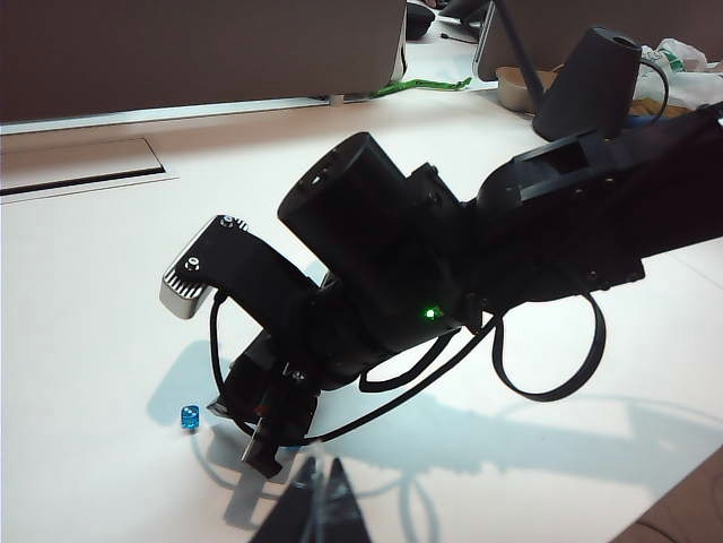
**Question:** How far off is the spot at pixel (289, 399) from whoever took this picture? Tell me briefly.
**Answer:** Roughly 12.1 inches from the viewpoint.

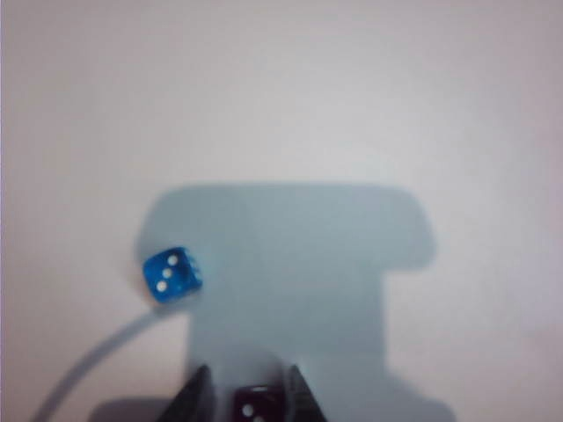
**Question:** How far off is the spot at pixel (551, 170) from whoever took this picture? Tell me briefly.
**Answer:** Roughly 4.7 inches from the viewpoint.

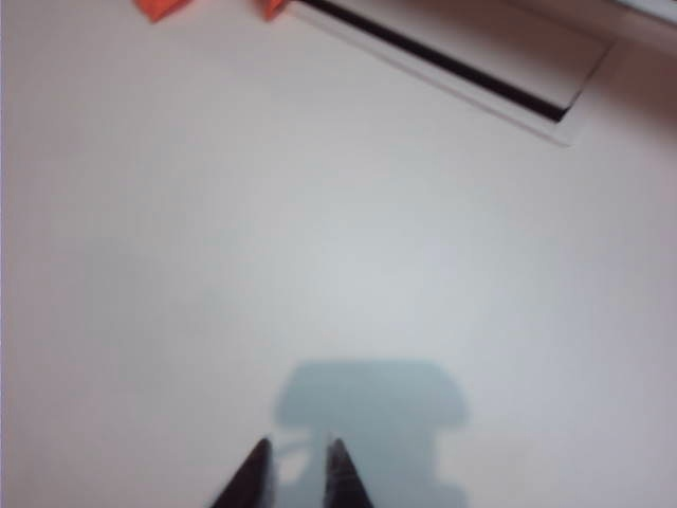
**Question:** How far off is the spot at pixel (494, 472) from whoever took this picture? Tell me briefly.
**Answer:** Roughly 8.5 inches from the viewpoint.

